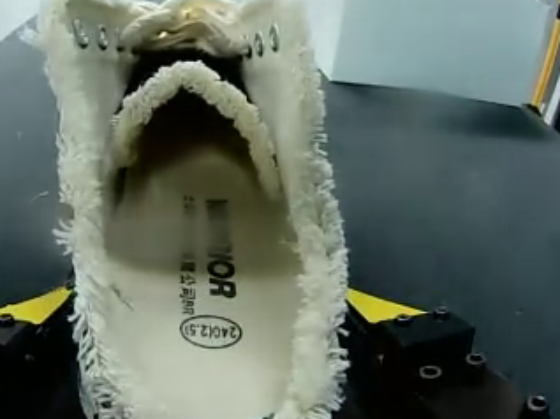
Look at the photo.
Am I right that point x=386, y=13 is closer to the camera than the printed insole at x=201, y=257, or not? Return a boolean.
false
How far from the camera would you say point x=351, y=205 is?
Approximately 195 mm.
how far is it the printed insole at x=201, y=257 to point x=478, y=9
About 371 mm apart.
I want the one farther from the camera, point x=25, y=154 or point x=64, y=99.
Point x=25, y=154 is farther.
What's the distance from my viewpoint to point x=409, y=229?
Depth: 188 mm.
